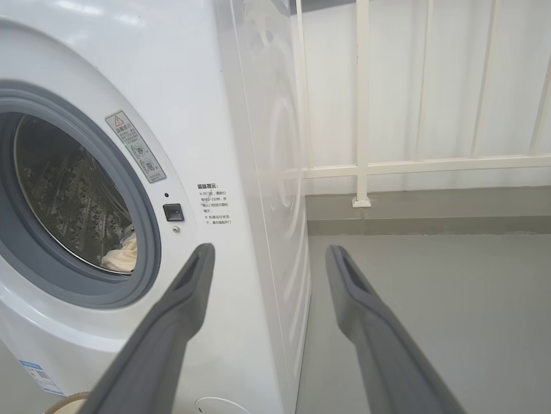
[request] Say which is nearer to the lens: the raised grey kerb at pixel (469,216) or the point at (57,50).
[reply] The point at (57,50) is closest.
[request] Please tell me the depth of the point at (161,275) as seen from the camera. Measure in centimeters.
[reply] About 36.4 centimeters from the camera.
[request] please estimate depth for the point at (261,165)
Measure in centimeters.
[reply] I'd say 31.8 centimeters.
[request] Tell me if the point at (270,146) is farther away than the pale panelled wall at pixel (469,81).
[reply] no
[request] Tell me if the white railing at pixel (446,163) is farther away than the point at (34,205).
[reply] yes
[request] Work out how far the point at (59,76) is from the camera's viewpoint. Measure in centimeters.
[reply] Approximately 27.8 centimeters.
